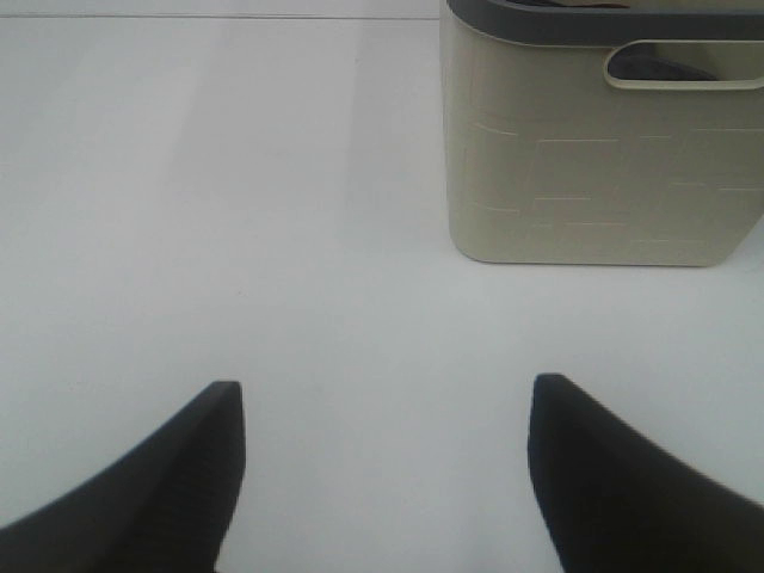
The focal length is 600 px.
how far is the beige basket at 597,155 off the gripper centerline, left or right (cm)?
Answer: I'd say 13.0cm right.
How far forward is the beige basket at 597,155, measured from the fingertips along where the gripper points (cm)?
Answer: I'd say 24.5cm.
